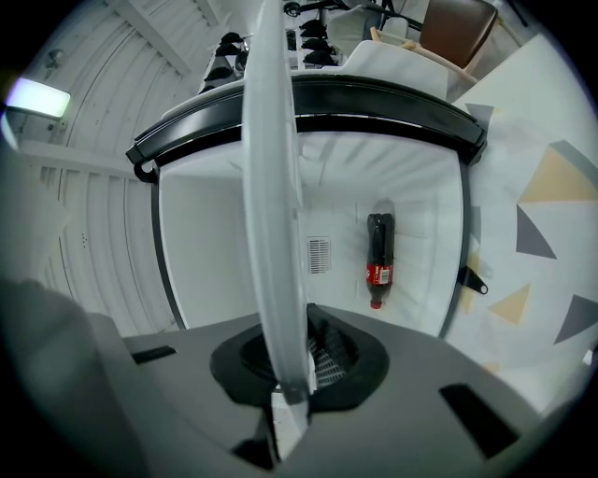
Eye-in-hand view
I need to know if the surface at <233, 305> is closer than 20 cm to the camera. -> No
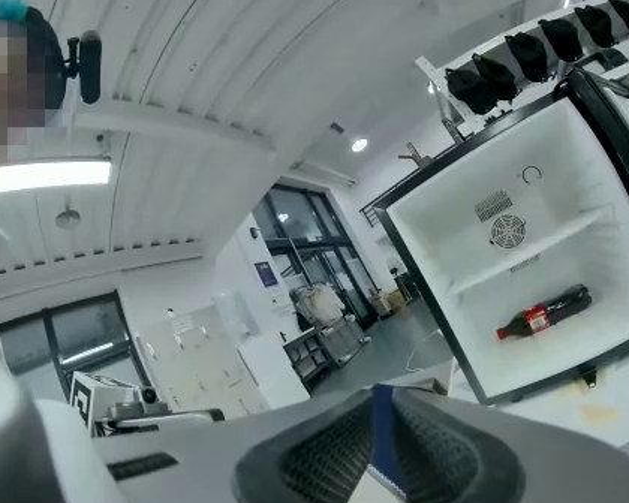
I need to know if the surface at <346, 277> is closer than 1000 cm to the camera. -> Yes
